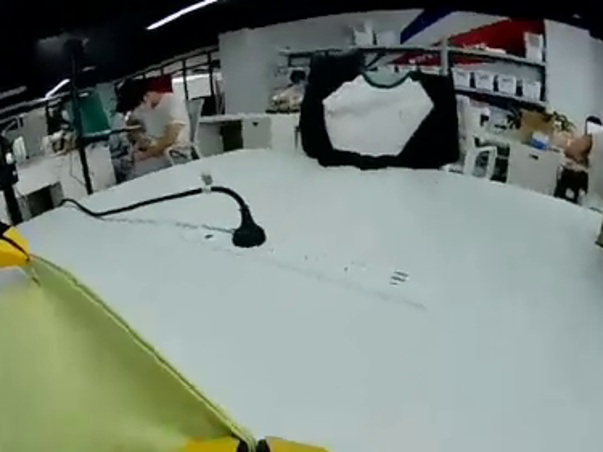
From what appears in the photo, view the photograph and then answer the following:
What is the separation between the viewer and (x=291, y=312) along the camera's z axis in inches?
9.89

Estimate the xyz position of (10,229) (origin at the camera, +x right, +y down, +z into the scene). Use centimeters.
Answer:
(-33.9, -1.3, 29.4)

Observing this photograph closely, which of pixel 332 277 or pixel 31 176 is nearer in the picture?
pixel 332 277

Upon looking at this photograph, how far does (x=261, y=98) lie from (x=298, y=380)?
21.265 ft

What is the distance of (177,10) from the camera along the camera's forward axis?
4.132 metres

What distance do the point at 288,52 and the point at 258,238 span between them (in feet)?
19.582

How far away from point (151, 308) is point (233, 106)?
266.41 inches

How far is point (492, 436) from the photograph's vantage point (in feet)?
0.450

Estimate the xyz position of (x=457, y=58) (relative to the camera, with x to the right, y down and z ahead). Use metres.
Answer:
(2.216, -2.397, 3.983)

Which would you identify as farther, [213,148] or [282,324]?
[213,148]

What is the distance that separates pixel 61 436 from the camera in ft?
0.403

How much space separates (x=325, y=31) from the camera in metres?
5.062

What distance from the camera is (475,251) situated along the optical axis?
13.96 inches

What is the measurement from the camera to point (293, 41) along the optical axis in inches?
212.71

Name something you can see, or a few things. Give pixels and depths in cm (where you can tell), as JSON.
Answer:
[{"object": "black cable", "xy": [248, 235]}, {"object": "garment", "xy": [24, 414], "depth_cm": 13.1}, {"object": "worktop", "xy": [467, 365], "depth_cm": 19.2}]

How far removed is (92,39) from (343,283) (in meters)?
2.170

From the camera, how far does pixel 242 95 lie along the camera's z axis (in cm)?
627.6

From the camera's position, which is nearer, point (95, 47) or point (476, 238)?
point (476, 238)
